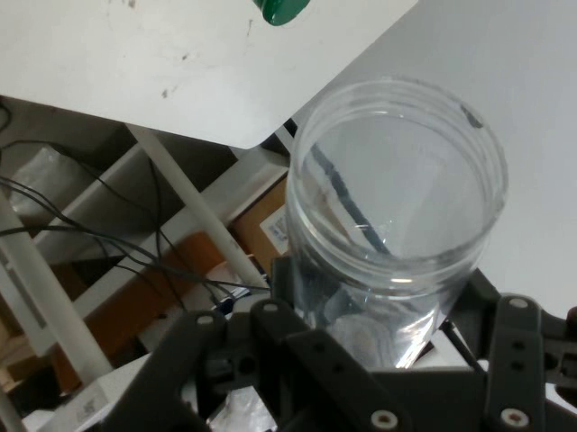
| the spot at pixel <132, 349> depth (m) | 1.3 |
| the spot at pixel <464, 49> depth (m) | 1.0 |
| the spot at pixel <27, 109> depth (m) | 1.2 |
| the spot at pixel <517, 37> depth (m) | 0.9 |
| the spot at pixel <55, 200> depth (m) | 1.5 |
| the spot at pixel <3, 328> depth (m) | 1.4 |
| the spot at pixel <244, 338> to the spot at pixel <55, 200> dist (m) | 1.5 |
